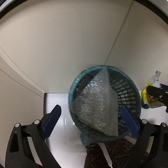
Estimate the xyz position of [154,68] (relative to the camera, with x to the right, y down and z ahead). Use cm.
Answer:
(37.4, -8.6, 29.4)

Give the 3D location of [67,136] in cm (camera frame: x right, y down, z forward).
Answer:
(-17.4, 51.1, 64.8)

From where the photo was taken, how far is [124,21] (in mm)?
124

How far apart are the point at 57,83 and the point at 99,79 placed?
0.923 ft

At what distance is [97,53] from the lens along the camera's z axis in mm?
244

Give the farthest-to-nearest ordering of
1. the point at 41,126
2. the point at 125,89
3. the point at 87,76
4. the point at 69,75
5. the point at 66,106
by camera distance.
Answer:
the point at 66,106 → the point at 69,75 → the point at 125,89 → the point at 87,76 → the point at 41,126

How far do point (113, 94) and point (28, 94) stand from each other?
0.500 m

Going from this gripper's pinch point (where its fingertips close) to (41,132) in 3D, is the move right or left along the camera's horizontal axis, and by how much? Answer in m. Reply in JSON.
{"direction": "left", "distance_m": 0.052}

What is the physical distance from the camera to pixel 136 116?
7.1 cm

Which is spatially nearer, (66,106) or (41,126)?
(41,126)

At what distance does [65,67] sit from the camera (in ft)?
1.033

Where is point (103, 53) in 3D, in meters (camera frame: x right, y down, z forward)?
(0.064, -0.100, 0.243)

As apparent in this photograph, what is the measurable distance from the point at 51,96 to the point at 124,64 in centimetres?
71.8

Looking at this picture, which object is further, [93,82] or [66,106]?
[66,106]

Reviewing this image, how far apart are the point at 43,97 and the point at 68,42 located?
60.0 centimetres

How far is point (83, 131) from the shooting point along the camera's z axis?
0.198 metres

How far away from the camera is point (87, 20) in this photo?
0.437 ft

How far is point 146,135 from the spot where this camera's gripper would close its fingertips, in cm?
9.8

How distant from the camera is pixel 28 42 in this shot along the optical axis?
167 millimetres

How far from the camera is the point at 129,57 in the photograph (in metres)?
0.244

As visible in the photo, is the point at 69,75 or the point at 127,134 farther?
the point at 69,75

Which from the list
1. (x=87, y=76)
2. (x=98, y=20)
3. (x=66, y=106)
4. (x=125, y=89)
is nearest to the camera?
(x=98, y=20)

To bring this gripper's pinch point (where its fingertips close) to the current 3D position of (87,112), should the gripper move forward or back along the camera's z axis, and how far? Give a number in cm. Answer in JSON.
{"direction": "forward", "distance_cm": 10.3}

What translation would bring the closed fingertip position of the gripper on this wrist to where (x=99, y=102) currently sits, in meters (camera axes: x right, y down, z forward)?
(0.041, 0.025, 0.126)

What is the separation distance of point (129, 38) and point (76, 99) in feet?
0.796

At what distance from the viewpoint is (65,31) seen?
6.31 inches

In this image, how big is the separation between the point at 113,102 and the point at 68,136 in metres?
0.613
